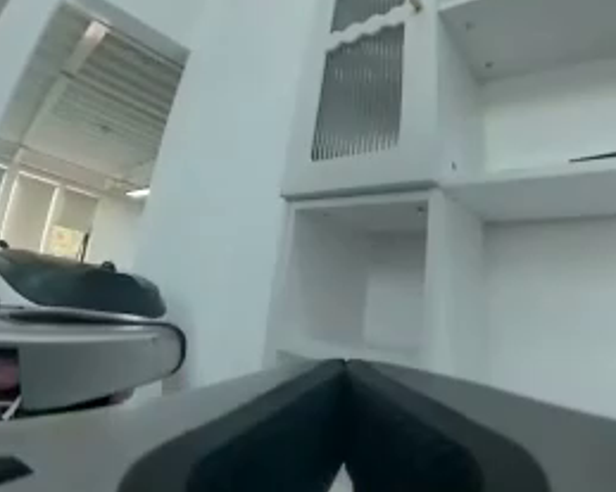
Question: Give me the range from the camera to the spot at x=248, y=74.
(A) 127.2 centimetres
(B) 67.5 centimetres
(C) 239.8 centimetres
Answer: A

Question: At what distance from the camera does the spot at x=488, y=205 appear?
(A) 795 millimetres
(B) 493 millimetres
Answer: B

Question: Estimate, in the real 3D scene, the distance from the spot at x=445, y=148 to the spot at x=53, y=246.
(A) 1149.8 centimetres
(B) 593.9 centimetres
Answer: B

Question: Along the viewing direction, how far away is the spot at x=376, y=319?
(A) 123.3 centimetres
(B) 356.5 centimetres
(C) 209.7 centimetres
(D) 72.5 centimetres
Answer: D

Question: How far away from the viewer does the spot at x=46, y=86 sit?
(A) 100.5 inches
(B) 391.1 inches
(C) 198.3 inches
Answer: A

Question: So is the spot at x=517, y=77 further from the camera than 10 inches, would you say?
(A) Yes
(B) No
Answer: A

